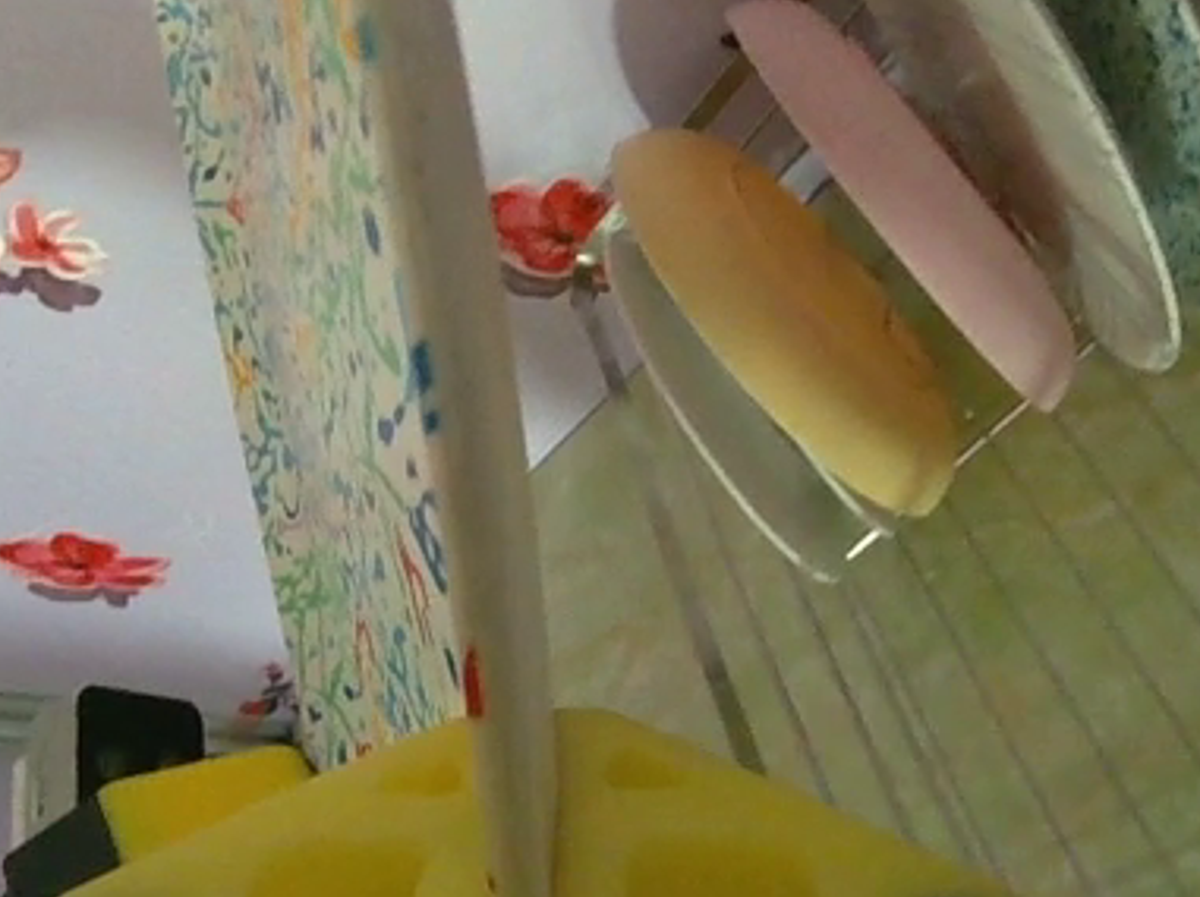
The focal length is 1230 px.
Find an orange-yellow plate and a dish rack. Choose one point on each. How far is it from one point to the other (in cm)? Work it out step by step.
Orange-yellow plate: at (788, 310), depth ≈ 43.6 cm
Dish rack: at (1173, 678), depth ≈ 45.2 cm
Gap in the image plane ≈ 20.2 cm
Depth gap = 45.2 - 43.6 = 1.6 cm
Distance = √(gap in the image plane² + depth gap²) = √(20.2² + 1.6²) = 20.3 cm
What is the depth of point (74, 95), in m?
0.558
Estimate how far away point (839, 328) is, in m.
0.450
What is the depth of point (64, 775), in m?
0.302
